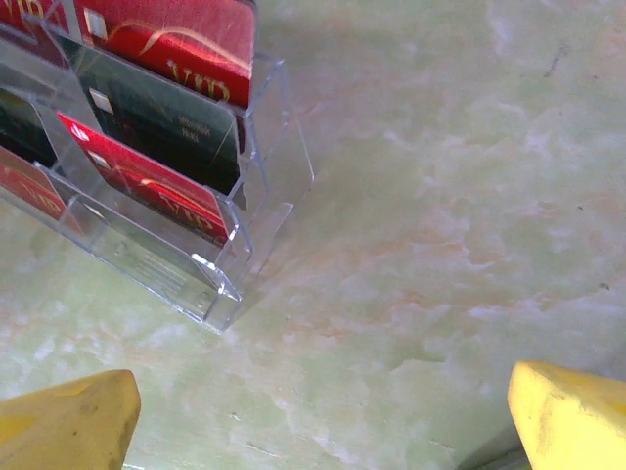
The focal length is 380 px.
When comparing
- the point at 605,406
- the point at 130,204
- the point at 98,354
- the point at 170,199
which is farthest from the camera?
the point at 130,204

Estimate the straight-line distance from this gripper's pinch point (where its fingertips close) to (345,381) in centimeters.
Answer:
10.6

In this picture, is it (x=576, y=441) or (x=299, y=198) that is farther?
(x=299, y=198)

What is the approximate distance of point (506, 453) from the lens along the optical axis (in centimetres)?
17.5

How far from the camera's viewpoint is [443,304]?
0.196 metres

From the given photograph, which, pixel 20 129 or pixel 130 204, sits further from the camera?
pixel 130 204

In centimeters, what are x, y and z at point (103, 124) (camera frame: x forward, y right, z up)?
(18.1, -10.2, 5.3)

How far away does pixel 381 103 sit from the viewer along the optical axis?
23.1 centimetres

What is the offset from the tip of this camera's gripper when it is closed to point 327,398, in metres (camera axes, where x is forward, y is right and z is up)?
(0.098, 0.004, -0.045)

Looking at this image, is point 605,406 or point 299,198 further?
point 299,198

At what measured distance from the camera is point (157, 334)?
0.685 feet

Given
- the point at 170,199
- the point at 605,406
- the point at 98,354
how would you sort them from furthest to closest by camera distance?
1. the point at 98,354
2. the point at 170,199
3. the point at 605,406

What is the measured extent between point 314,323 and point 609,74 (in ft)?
0.731

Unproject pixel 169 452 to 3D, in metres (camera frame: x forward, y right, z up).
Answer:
(0.192, -0.074, -0.111)

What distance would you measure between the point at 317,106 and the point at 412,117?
58 millimetres

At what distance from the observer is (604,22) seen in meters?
0.229

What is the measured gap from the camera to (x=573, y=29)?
0.230 m

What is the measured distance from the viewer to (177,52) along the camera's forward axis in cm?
14.2

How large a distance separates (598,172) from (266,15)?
22.7 centimetres

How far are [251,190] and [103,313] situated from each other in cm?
12.3

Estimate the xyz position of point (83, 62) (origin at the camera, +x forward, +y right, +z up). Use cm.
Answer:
(15.6, -9.6, 7.2)

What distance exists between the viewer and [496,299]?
7.65 inches

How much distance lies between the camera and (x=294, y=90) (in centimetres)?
24.0

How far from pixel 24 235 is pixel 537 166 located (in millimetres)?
308

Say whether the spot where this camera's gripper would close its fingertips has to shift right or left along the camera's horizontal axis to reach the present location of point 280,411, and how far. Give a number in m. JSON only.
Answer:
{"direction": "left", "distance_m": 0.020}

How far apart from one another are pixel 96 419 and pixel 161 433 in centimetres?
13.7

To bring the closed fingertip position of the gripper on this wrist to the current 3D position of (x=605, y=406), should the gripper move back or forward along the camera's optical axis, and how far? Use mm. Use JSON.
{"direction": "back", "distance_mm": 25}
